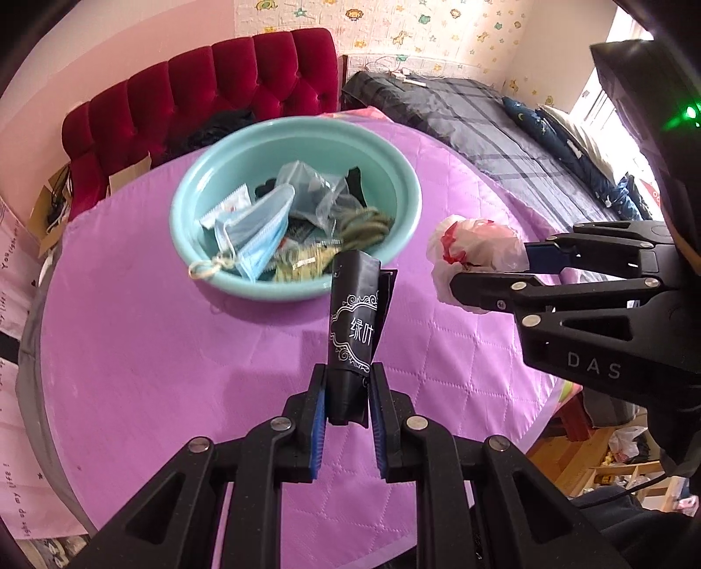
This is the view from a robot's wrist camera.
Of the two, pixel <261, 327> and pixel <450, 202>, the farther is pixel <450, 202>.
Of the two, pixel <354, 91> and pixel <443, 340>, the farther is pixel <354, 91>.
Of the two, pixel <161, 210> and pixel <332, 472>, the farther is pixel <161, 210>.
